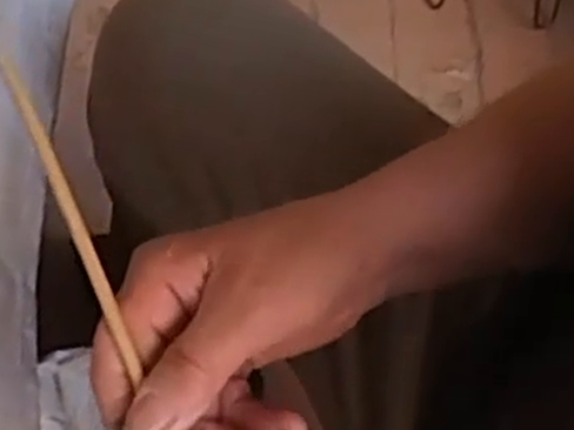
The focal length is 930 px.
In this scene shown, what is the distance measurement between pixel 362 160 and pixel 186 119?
11.8cm

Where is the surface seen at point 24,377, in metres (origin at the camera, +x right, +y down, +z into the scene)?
(-0.154, 0.096, 0.552)

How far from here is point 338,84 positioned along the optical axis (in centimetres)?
60.4

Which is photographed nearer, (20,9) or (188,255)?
(188,255)

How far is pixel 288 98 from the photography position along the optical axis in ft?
1.993

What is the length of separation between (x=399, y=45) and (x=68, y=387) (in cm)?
86.1

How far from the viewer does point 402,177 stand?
1.246 feet

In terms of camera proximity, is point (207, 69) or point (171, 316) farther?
point (207, 69)

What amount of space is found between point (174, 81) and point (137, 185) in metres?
0.072

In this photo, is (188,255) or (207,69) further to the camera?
(207,69)

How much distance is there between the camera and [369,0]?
131.5 centimetres

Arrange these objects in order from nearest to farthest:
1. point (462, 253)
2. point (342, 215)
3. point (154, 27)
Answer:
point (342, 215), point (462, 253), point (154, 27)

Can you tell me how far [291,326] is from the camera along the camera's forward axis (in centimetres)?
33.0

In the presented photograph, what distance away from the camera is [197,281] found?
33.6cm

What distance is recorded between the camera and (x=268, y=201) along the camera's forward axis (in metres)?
0.616

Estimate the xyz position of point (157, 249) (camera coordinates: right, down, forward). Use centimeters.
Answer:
(-4.8, 1.3, 34.4)

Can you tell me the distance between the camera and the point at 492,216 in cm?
38.9

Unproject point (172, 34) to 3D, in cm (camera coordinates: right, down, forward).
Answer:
(-7.4, -11.7, 60.3)

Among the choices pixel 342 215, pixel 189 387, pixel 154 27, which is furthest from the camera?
pixel 154 27

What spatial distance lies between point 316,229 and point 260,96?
0.279 m

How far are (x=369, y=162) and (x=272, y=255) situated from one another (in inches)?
11.37

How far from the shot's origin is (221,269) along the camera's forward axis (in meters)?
0.330

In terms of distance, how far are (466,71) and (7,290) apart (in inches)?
34.52
